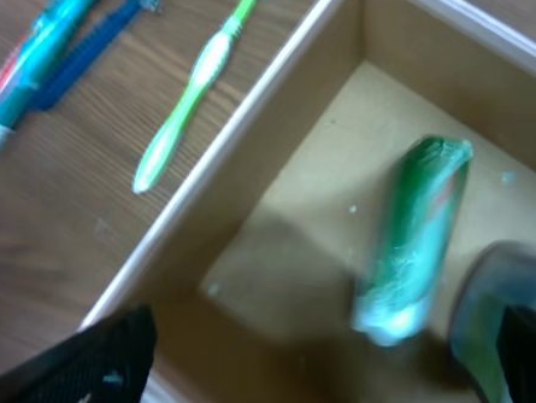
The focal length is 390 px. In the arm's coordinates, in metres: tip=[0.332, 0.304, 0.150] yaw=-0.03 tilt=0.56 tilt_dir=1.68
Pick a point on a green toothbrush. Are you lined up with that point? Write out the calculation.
Green toothbrush: at (157, 161)
Spot straight below the gripper: (341, 270)
Offset right in the image ~ -0.121 m
Offset up in the image ~ 0.068 m
Image right, in the arm's axes = (cos(yaw), sin(yaw)) = (cos(-0.03), sin(-0.03)) = (1.000, -0.030)
Image up, in the arm's axes = (-sin(yaw), cos(yaw)) = (0.030, 1.000)
Move = offset right * image right + offset up * image up = -0.121 * (1.000, -0.030) + 0.068 * (0.030, 1.000) = (-0.119, 0.072) m
Target = tip + move = (0.332, 0.304) + (-0.119, 0.072) = (0.213, 0.376) m
Distance to move = sqrt((-0.119)**2 + 0.072**2) = 0.139 m
Lined up (within 0.02 m)? 0.139 >= 0.02, so no
